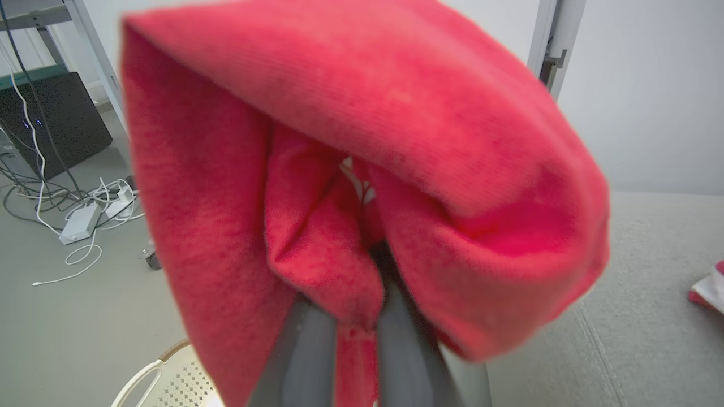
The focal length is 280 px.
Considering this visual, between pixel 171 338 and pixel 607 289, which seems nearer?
pixel 607 289

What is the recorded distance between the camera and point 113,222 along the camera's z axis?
1025mm

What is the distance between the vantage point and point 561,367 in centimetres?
23.6

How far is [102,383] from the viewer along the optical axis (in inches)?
21.33

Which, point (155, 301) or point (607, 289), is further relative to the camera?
point (155, 301)

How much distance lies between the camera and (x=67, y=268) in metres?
0.833

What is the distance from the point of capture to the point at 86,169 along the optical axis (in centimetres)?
155.9

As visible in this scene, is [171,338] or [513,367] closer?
[513,367]

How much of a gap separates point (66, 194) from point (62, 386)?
1.104m

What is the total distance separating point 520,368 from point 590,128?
0.541 meters

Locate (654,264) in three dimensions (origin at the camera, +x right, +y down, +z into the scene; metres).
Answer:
(0.292, 0.061, 0.255)

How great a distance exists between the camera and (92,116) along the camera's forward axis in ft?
5.724

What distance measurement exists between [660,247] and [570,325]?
0.137 meters

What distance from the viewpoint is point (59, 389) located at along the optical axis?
53.3 centimetres

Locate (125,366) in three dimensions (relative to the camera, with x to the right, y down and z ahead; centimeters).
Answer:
(-50.1, 35.2, 57.1)

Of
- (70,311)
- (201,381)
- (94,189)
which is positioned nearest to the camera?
(201,381)

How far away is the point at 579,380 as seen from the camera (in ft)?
0.713

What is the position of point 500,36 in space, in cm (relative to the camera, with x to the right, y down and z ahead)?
(26.8, -31.4, 50.5)

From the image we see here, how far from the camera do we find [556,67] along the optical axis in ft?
1.697

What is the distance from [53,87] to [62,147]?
34.1 cm

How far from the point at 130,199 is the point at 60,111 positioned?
106.8 cm

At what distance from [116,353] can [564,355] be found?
2.738 feet

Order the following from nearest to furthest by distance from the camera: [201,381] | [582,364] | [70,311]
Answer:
1. [582,364]
2. [201,381]
3. [70,311]
